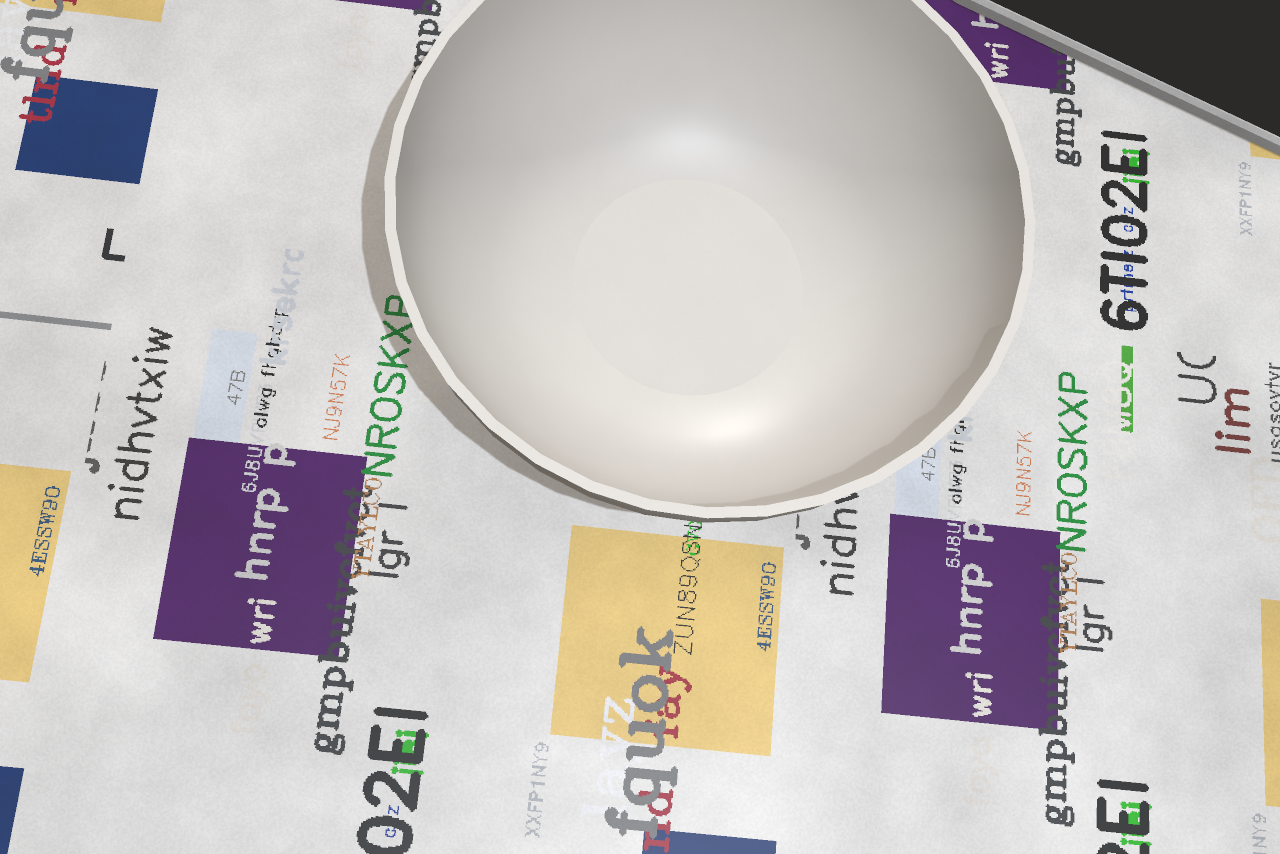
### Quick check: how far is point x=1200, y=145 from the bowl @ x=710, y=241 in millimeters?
175 mm

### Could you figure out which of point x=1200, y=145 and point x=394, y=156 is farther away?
point x=1200, y=145

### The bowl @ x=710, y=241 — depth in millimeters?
521 mm

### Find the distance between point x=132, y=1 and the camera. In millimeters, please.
532 mm

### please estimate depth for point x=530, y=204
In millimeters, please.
511 mm

